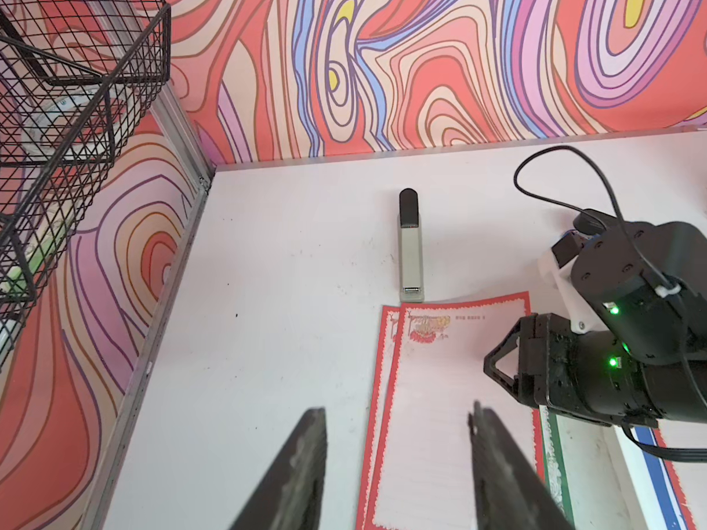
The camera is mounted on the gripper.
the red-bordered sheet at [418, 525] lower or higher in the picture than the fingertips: Lower.
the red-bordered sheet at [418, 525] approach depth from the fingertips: 141 millimetres.
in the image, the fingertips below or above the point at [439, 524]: Above.
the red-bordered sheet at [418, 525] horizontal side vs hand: Right.
